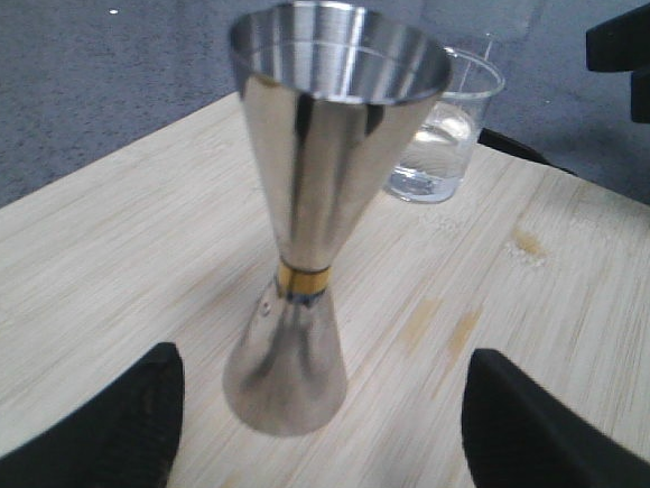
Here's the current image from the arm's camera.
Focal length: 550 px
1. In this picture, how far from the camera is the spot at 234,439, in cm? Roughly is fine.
17
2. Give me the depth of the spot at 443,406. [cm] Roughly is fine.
19
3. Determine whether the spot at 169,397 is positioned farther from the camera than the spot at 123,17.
no
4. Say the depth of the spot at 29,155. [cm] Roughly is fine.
29
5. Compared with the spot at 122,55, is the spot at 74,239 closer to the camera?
yes
